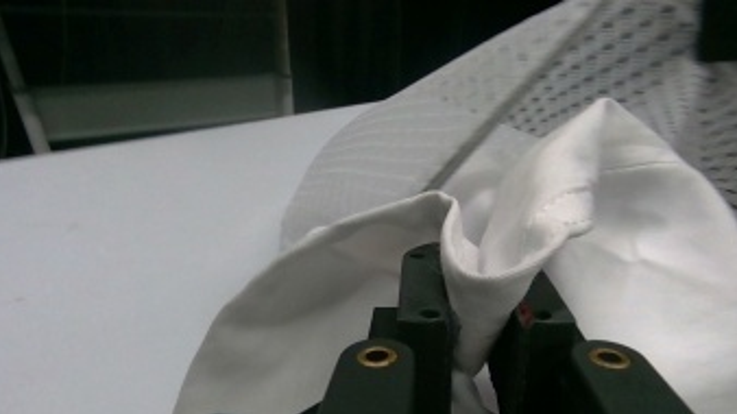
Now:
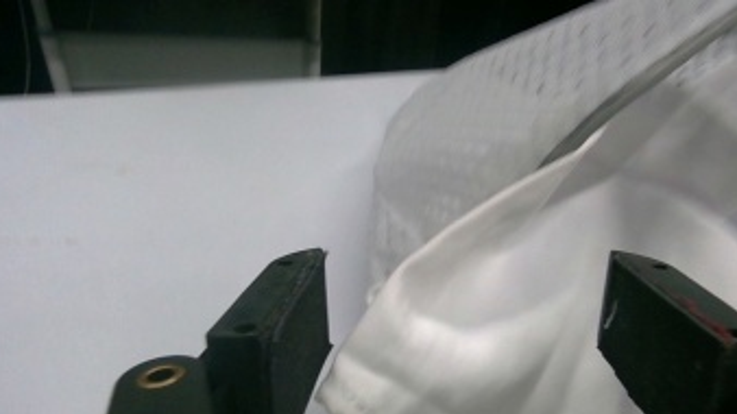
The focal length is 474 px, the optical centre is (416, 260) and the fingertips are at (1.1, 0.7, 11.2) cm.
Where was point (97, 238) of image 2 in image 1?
[46, 294]
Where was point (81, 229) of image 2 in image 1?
[32, 287]
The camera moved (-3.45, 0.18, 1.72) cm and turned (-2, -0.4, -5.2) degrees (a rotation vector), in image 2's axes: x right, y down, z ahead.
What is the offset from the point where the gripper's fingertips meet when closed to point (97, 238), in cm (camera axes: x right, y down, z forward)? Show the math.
Match in image 1: (46, 294)
Lens distortion: small
Without the rotation = (46, 294) rotated by (2, 0.4, 5.2) degrees = (51, 244)
Parallax in x = 51 - 97 = -46 px
Pixels from centre = 51 - 416 = -365 px
Depth = (focal length × move right - pixels from centre × move ahead) / parallax = (474 × (-3.45) - (-365) × 1.72) / (-46) = (-1635.3 - (-627.8)) / (-46) = -1007.5 / (-46) = 21.9 cm
Right of the camera ≈ -14.9 cm
Down from the camera ≈ -1.0 cm
From the fingertips = (right, down, depth) - fingertips = (-14.9, -1.0, 21.9) - (1.1, 0.7, 11.2) = (-16.0, -1.7, 10.7) cm
Would closing now pinch that exact spot? no
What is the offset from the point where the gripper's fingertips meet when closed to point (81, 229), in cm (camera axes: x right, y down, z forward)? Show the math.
Match in image 1: (32, 287)
Lens distortion: small
Without the rotation = (32, 287) rotated by (2, 0.4, 5.2) degrees = (37, 236)
Parallax in x = 37 - 81 = -44 px
Pixels from centre = 37 - 416 = -379 px
Depth = (focal length × move right - pixels from centre × move ahead) / parallax = (474 × (-3.45) - (-379) × 1.72) / (-44) = (-1635.3 - (-651.88)) / (-44) = -983.42 / (-44) = 22.4 cm
Right of the camera ≈ -16.0 cm
Down from the camera ≈ -1.5 cm
From the fingertips = (right, down, depth) - fingertips = (-16.0, -1.5, 22.4) - (1.1, 0.7, 11.2) = (-17.1, -2.2, 11.2) cm
Would closing now pinch that exact spot? no
